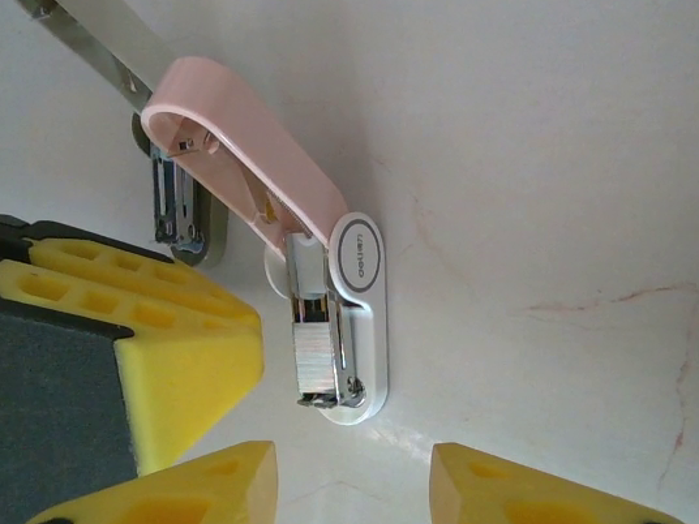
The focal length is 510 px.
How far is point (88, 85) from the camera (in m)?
0.253
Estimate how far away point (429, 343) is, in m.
0.151
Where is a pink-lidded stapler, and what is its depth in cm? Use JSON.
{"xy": [202, 116], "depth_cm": 11.0}
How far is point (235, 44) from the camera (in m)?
0.190
